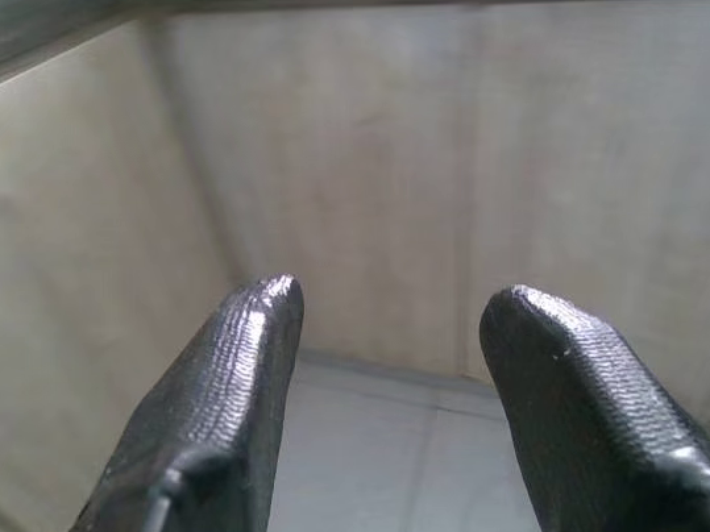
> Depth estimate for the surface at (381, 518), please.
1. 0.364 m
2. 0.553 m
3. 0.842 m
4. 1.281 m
3. 0.842 m
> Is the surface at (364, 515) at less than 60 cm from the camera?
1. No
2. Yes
1. No
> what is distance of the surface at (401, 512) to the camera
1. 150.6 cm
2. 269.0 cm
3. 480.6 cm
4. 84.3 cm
4. 84.3 cm
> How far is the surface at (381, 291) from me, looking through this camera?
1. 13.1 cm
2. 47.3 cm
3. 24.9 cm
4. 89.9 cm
4. 89.9 cm
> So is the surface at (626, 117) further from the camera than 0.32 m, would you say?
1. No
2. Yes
2. Yes
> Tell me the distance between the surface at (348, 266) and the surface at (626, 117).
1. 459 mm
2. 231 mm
1. 459 mm
